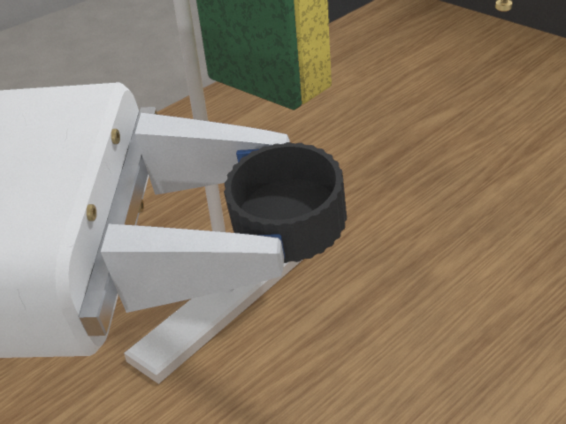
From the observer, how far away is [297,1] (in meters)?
0.37

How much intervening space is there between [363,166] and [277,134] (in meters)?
0.40

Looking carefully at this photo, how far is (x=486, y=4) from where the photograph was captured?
0.86 metres

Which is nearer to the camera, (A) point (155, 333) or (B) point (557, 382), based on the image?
(B) point (557, 382)

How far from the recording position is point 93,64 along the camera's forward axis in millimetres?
2329

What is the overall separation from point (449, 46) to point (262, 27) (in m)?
0.47

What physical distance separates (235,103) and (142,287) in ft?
1.76

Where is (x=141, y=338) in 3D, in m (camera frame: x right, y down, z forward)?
(-0.090, 0.081, 0.512)

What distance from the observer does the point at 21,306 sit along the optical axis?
0.22 metres

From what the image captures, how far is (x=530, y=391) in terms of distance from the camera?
1.537ft

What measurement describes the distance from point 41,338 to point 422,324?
0.33m

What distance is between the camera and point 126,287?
0.23 meters

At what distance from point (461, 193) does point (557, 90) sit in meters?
0.18

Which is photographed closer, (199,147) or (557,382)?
(199,147)

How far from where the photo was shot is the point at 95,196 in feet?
0.78

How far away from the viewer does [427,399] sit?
470 millimetres

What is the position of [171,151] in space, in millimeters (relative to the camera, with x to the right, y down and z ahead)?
(-37, -20, 264)

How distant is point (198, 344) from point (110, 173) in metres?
0.28

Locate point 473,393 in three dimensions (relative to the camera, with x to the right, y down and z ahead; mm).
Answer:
(111, 106, 471)

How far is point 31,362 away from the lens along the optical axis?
0.52m

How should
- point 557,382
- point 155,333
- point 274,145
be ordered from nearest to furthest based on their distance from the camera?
point 274,145
point 557,382
point 155,333

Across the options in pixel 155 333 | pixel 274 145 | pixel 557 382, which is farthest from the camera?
pixel 155 333
